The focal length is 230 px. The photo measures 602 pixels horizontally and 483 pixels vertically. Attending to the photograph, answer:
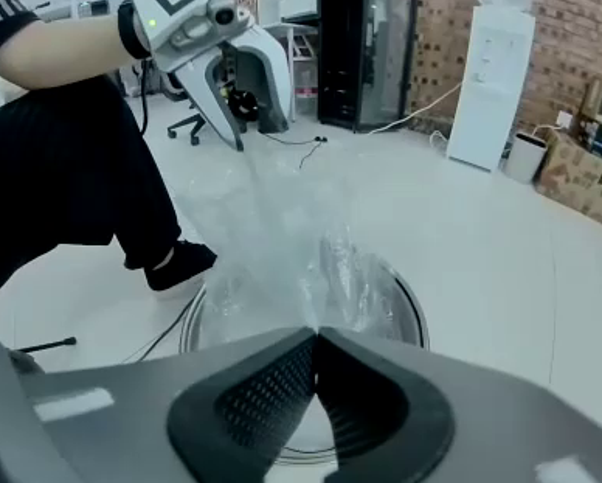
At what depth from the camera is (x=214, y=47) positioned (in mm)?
174

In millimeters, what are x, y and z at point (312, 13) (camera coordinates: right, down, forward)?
(50, -1512, 1139)

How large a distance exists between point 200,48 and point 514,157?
4.899 feet

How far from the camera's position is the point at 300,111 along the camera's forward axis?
189.5 centimetres

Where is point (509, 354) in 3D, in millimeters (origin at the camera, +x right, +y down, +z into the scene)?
(482, 285, 413)

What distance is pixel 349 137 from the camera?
142.9 centimetres

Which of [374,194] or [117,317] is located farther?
[374,194]

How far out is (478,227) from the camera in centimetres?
73.3

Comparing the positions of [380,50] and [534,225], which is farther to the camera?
[380,50]

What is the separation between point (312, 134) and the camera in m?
1.503

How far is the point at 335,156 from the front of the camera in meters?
1.214

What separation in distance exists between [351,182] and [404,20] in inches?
47.55

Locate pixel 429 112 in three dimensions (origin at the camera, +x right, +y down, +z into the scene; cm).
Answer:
(93.7, -93.4, 141.2)

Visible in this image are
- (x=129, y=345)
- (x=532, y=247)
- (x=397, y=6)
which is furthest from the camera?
(x=397, y=6)

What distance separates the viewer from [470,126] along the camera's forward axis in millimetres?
970

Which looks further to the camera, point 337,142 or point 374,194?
point 337,142

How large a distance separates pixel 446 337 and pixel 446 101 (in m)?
1.596

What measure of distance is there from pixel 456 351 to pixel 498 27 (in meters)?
1.341

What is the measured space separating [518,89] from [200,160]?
1722 mm

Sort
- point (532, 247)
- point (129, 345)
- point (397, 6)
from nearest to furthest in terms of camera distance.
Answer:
point (129, 345)
point (532, 247)
point (397, 6)

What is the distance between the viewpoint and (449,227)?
74.5 cm

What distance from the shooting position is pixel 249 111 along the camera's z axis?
1.704 m

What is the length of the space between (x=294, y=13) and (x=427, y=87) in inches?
44.00
